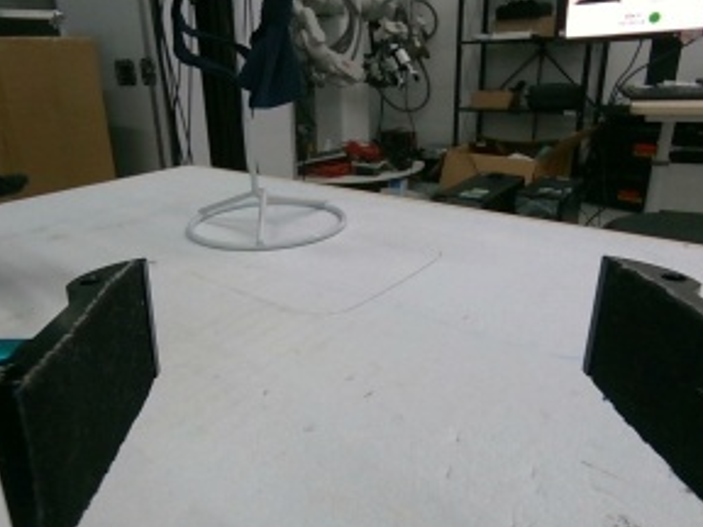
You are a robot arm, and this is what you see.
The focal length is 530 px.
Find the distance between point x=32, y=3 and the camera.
I'd say 1.96 m.

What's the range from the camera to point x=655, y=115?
That's 1.29 m.

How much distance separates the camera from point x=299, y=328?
Depth: 0.28 m.

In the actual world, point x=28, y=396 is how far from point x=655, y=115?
About 1.49 m, straight-line.

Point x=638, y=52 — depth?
Depth: 2.74 m.

